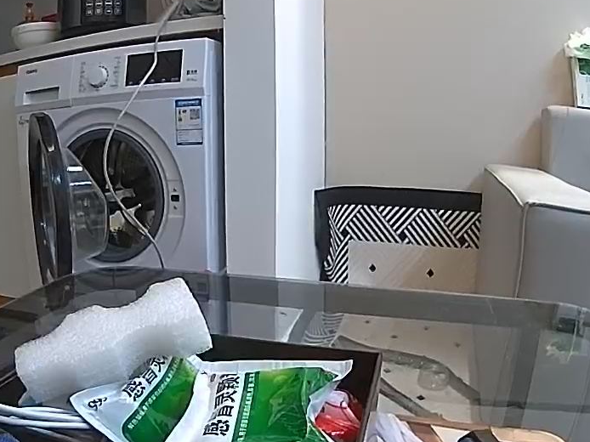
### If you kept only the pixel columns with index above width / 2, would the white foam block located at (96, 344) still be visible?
no

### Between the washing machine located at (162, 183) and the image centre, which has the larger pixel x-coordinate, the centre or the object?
the centre

